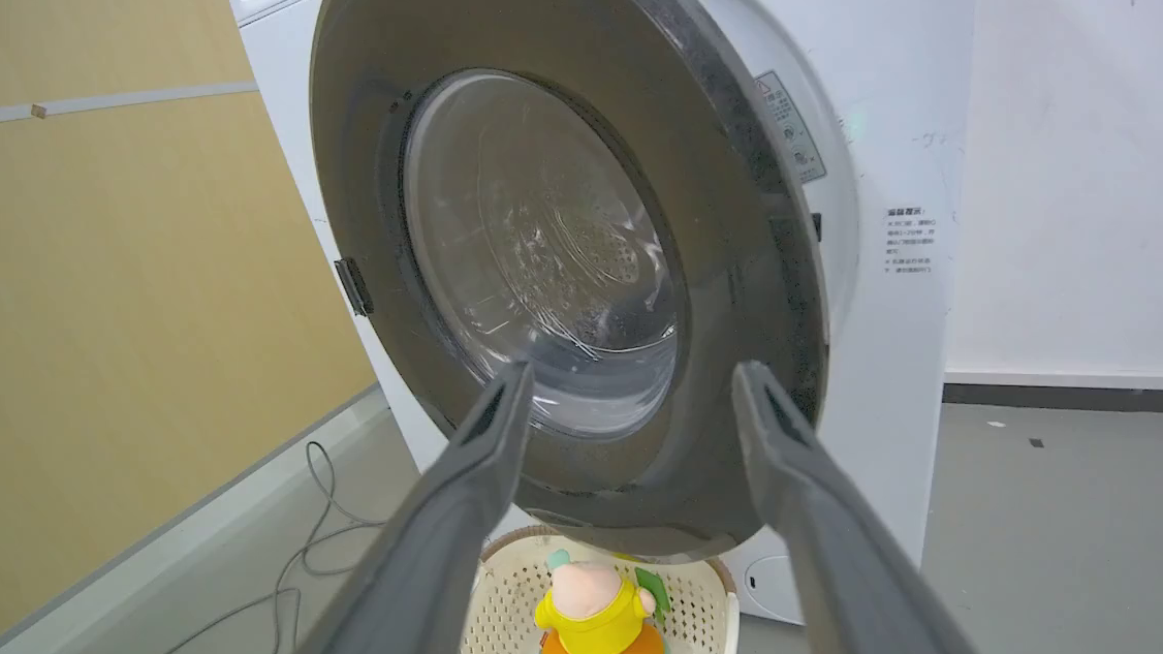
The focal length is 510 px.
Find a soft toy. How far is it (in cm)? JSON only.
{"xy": [605, 651], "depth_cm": 52.8}
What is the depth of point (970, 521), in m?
0.688
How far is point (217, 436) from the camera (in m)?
0.955
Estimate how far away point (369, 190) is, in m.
0.464
